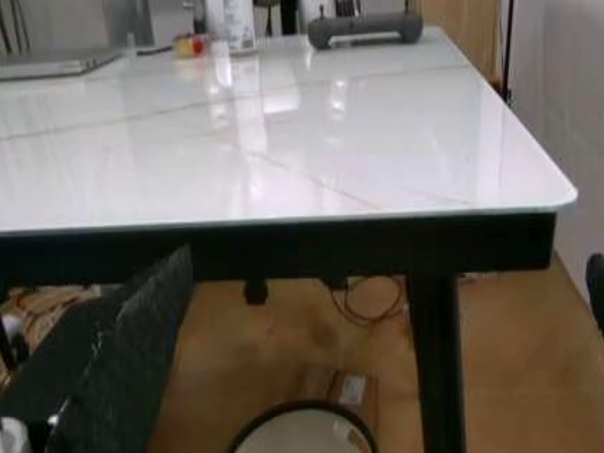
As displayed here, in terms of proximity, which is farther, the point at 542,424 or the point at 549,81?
the point at 549,81

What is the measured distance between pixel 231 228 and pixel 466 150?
8.64 inches

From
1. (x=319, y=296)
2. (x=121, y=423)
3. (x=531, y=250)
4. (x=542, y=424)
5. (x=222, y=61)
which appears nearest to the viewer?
(x=121, y=423)

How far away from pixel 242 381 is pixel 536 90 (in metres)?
1.459

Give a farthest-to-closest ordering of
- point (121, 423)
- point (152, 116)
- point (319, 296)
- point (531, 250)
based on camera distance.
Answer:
point (319, 296)
point (152, 116)
point (531, 250)
point (121, 423)

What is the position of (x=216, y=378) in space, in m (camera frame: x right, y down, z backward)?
(-0.272, 0.370, -1.524)

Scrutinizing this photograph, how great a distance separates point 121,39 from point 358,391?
6.002 ft

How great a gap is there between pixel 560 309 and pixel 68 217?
5.333ft

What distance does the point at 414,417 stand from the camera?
129.8 cm

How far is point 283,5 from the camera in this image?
1.257 m

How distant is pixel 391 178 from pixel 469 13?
7.053 ft

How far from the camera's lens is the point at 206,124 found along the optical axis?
0.575 meters

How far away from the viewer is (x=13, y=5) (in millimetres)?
2731

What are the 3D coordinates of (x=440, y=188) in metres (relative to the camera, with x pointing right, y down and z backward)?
(0.110, -0.023, -0.363)

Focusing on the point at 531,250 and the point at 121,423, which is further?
the point at 531,250

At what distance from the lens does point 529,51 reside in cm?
195.4

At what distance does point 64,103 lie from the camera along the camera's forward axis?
29.34 inches

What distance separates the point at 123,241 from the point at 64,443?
32.5cm

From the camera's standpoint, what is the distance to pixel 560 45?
5.324 feet

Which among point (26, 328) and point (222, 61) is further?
point (26, 328)

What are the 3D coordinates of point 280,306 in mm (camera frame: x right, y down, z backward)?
(-79, 230, -1800)

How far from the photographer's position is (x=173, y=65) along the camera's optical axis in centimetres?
90.7

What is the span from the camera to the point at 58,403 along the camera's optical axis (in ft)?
0.233
